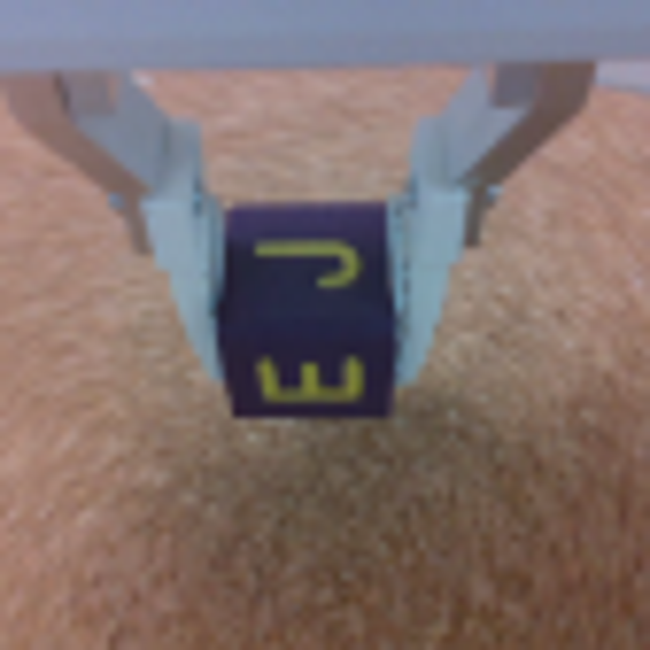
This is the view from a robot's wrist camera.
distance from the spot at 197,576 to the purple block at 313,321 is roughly 7.6 cm
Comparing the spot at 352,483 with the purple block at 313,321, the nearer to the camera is the purple block at 313,321.
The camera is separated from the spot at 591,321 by 23.5 cm.
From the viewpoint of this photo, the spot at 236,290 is 17.1 cm away.
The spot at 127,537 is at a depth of 20.6 cm.
